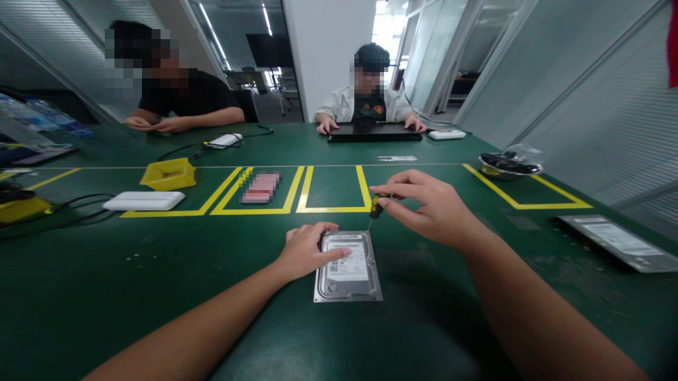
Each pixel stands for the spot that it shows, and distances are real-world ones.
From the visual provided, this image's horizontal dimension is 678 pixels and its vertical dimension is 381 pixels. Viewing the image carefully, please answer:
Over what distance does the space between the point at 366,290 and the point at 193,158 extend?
0.794 meters

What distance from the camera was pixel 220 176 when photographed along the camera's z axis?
1.747ft

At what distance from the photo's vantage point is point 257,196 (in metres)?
0.449

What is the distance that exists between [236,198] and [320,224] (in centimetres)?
27.9

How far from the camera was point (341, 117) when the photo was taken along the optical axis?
106.7cm

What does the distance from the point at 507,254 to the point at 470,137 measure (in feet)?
2.939

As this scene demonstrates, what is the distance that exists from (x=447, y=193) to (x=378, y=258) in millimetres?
227

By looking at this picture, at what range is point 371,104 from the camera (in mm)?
1029

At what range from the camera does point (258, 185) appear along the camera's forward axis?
495 millimetres

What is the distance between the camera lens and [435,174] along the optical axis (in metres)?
0.568

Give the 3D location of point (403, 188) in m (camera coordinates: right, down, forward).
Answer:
(0.071, -0.007, 0.190)

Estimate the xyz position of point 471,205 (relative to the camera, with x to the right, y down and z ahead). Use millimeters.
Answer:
(343, 44, 437)

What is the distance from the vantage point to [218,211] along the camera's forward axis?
413 millimetres

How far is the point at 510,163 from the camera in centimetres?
49.3

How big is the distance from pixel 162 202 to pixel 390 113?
1.210m

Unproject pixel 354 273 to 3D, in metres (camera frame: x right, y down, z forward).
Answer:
(0.022, 0.175, 0.272)

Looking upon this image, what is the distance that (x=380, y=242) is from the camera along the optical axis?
345 millimetres

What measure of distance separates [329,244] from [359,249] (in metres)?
0.057
